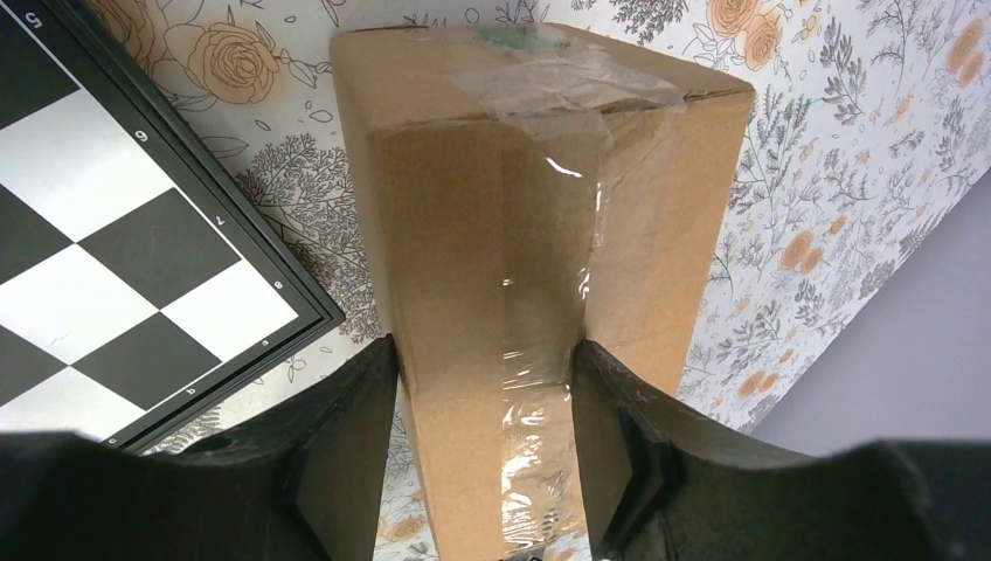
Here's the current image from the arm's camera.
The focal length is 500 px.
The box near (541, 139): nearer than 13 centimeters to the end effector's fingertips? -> yep
